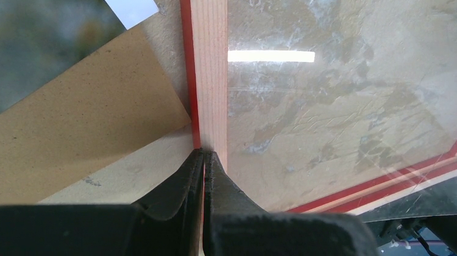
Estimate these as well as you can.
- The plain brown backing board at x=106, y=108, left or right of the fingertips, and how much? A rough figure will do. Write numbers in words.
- Five centimetres to the left
